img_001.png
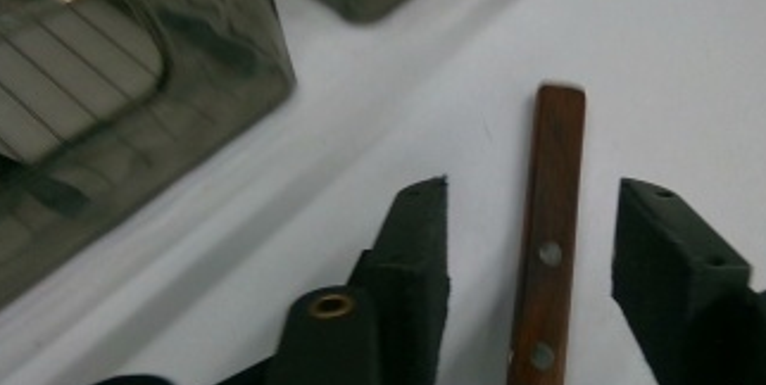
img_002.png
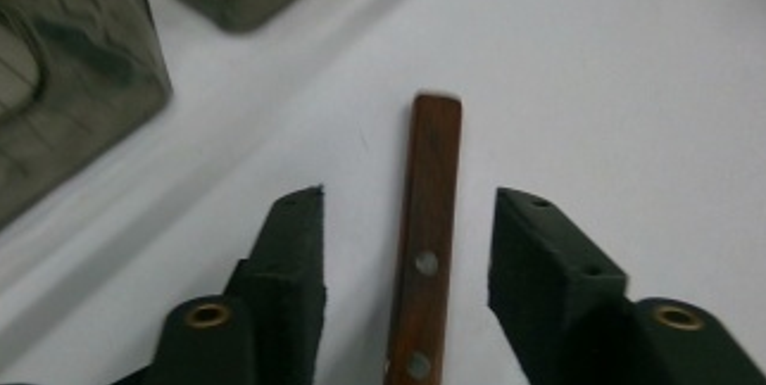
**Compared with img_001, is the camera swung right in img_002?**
Yes

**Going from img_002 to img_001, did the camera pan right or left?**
Left

